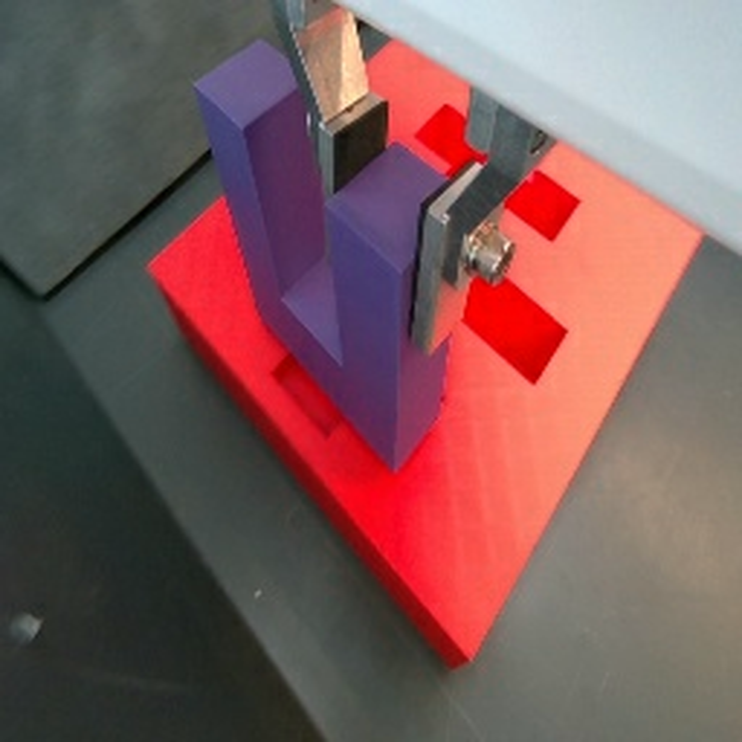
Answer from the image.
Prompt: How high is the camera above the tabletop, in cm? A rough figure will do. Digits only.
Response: 25

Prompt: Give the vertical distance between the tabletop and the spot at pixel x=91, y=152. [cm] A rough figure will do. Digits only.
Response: 4

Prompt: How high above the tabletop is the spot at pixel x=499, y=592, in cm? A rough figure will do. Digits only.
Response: 5

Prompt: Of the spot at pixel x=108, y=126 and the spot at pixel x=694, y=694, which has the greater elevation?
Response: spot at pixel x=108, y=126

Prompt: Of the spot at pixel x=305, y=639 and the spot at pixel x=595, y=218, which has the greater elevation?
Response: spot at pixel x=595, y=218

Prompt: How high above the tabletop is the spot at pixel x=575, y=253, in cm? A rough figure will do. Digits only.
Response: 5

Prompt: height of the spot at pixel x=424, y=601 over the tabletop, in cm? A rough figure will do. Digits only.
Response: 5

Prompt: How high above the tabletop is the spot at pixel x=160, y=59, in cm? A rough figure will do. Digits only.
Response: 5

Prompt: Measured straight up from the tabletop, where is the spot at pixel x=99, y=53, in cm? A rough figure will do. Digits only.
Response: 7

